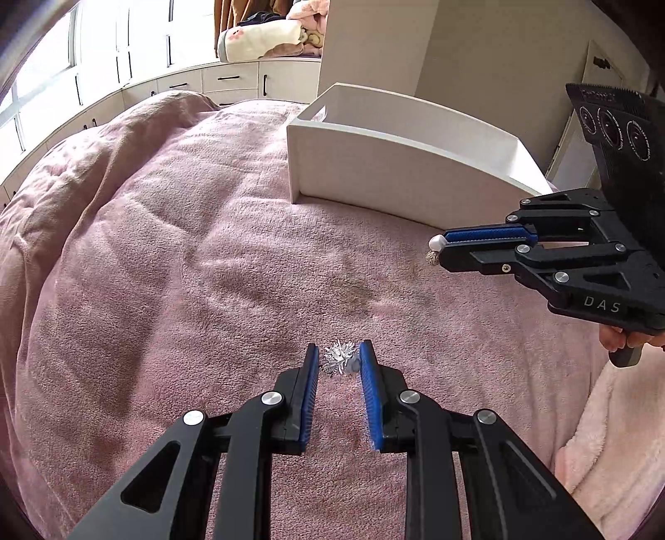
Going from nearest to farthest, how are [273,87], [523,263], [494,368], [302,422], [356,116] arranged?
1. [302,422]
2. [523,263]
3. [494,368]
4. [356,116]
5. [273,87]

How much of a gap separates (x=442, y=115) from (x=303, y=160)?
222 millimetres

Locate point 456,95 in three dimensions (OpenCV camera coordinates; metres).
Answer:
(0.530, -0.830, 0.781)

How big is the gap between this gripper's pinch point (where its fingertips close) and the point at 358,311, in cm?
8.0

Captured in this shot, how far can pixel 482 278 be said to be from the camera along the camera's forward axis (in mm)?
237

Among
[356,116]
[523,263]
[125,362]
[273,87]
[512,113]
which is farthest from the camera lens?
[273,87]

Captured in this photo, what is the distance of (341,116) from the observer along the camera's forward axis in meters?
0.322

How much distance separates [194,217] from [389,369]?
0.796 feet

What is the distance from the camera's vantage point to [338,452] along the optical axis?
0.145 metres

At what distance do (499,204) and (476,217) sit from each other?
0.033 meters

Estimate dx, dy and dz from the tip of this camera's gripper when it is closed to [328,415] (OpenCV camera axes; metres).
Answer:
(-0.004, 0.054, 0.029)

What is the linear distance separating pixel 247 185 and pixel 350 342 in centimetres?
21.8

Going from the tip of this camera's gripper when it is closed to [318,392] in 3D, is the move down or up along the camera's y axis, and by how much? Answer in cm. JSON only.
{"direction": "down", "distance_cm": 3.9}

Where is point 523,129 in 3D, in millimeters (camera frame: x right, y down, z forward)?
(928, -773, 810)

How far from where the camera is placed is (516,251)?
0.104 m

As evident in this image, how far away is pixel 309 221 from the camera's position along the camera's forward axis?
0.827 ft

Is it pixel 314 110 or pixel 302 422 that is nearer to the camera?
pixel 302 422

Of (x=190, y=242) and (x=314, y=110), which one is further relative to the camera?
(x=314, y=110)

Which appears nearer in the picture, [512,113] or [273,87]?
[512,113]

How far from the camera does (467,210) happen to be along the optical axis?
23.9 cm

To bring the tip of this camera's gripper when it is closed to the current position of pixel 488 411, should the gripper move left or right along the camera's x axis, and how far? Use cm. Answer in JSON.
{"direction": "right", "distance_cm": 5.1}

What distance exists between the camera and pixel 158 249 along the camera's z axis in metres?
0.199

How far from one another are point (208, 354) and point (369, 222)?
201 millimetres

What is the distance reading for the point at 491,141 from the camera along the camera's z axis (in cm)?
28.1

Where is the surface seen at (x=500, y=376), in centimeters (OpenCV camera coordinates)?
(14.6, 8.0, 18.1)

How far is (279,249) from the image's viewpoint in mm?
226

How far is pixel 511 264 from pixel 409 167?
0.484 ft
